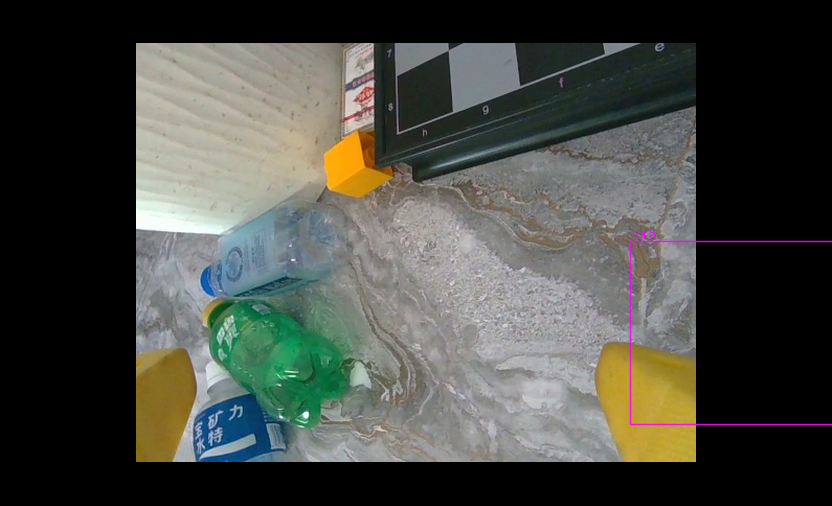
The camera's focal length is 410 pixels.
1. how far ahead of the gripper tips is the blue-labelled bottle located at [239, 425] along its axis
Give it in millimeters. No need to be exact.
The blue-labelled bottle located at [239, 425] is 136 mm ahead.
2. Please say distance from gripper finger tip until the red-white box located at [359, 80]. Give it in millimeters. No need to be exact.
approx 269 mm
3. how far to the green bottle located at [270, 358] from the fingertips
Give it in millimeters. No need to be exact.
The fingertips are 212 mm from the green bottle located at [270, 358].
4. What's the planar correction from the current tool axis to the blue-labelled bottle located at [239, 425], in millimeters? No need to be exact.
Move 114 mm to the left and 201 mm down to align with the blue-labelled bottle located at [239, 425].
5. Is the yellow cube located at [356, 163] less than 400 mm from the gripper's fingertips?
Yes.
